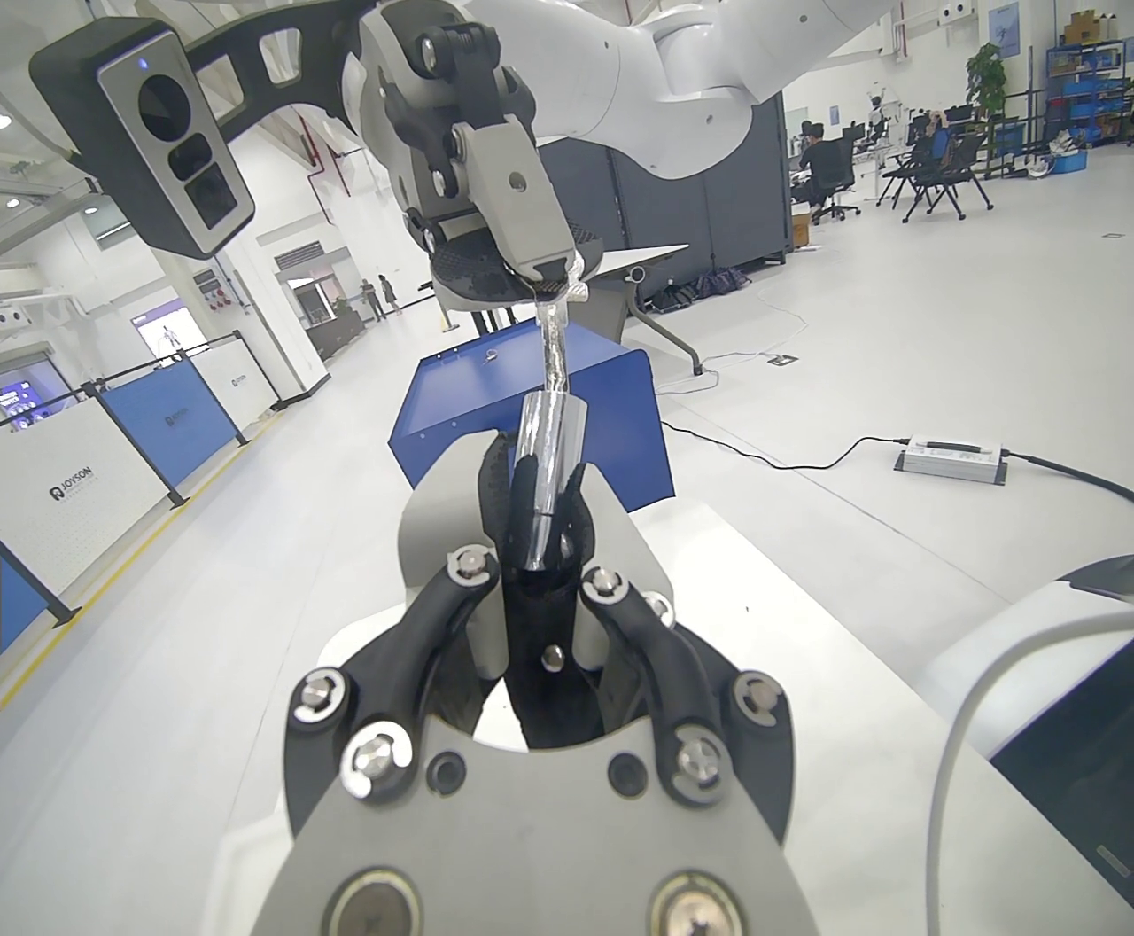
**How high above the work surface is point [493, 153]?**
around 422 millimetres

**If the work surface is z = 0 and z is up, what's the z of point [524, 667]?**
around 310 millimetres

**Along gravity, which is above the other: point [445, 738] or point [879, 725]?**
point [445, 738]

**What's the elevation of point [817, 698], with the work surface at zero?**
around 0 millimetres

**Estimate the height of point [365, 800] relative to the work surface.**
around 342 millimetres

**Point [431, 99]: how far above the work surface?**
around 444 millimetres

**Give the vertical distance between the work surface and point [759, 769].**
around 321 millimetres

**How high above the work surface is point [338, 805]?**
around 341 millimetres

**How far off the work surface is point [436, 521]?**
around 350 millimetres

